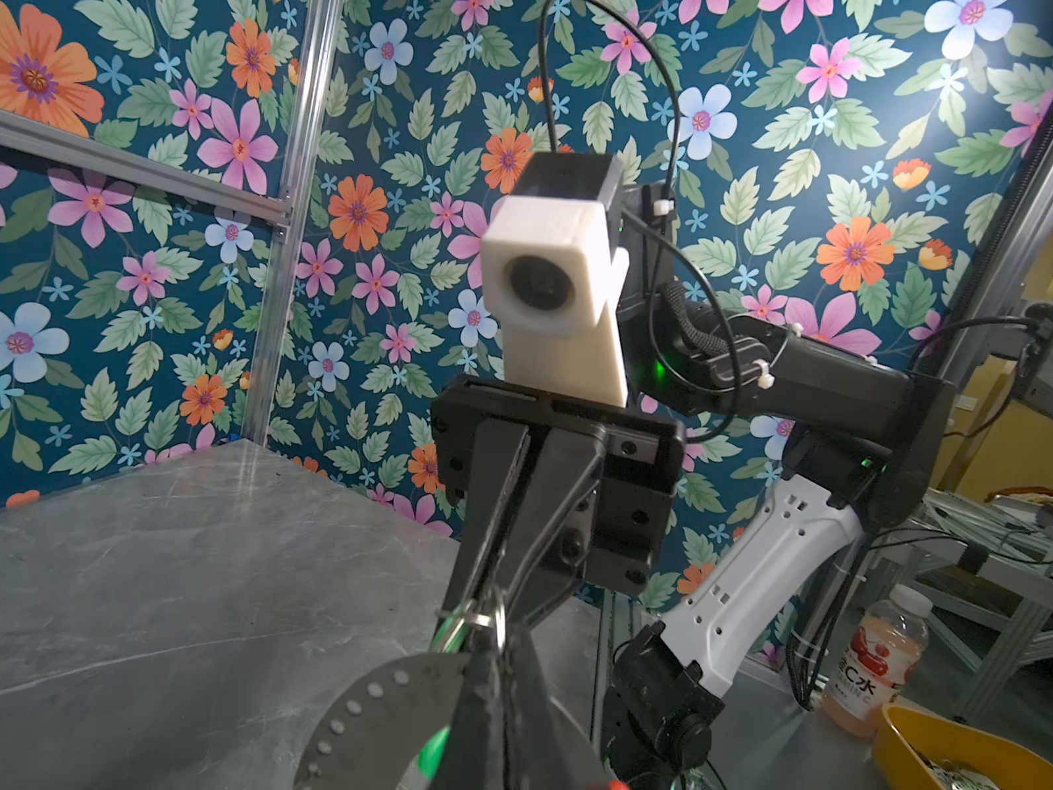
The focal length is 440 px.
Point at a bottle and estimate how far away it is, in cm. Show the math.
Position in the image: (890, 637)
Endpoints: (842, 727), (916, 591)
Size in pixels = √((916 − 842)² + (727 − 591)²) = 155 px
True size ≈ 19.8 cm
Depth = focal length × true size / size in pixels = 440 × 19.8 / 155 = 56.2 cm
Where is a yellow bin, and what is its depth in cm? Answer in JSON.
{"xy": [965, 744], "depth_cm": 57.7}
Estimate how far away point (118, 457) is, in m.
0.654
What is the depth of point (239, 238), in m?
0.728
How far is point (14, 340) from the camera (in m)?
0.503
